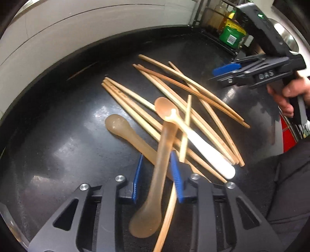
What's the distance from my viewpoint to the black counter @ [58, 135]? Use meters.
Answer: 0.118 m
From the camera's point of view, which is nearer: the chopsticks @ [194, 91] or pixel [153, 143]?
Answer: pixel [153, 143]
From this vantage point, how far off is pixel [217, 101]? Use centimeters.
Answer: 18.0 cm
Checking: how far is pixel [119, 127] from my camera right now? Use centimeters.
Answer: 13.1 cm
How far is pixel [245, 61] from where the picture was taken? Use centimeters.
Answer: 13.9 cm
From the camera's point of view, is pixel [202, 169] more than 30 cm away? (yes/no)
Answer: no
